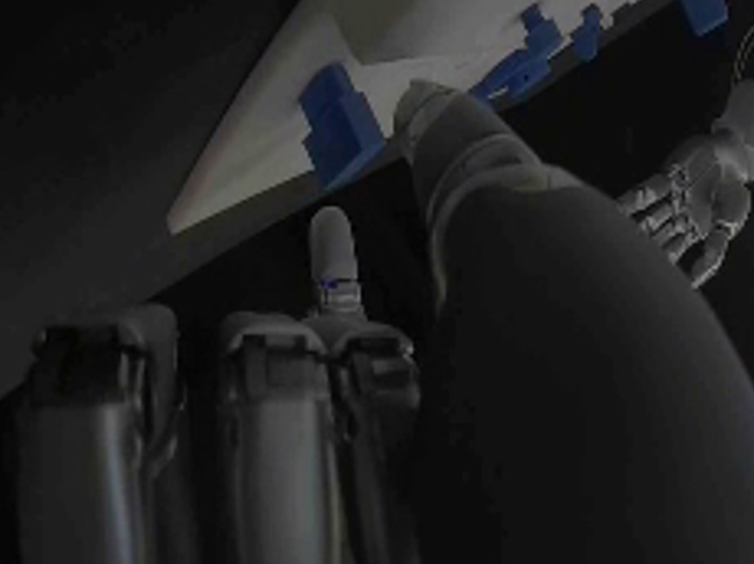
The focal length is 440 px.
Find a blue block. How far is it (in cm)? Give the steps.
Location: (349, 136)
Edges: (305, 139), (370, 107)
Span in pixels = √((370 − 305)² + (139 − 107)²) = 72 px
Actual span ≈ 2.2 cm
Depth = focal length × actual span / span in pixels = 440 × 2.2 / 72 = 13.4 cm
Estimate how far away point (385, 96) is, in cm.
19.4
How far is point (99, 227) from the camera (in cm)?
11.9
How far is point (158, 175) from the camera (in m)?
0.122
